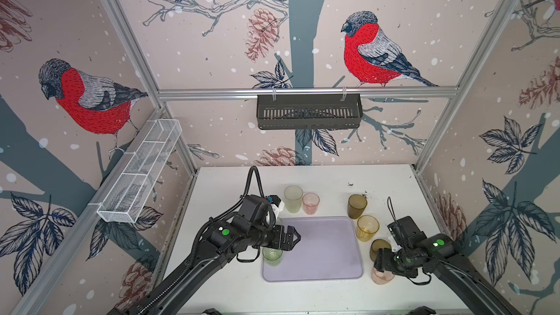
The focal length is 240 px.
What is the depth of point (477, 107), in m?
0.96
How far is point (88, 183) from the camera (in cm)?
65.7
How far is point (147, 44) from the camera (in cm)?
81.4
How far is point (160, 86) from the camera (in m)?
0.94
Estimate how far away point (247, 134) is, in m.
1.12
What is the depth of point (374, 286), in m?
0.85
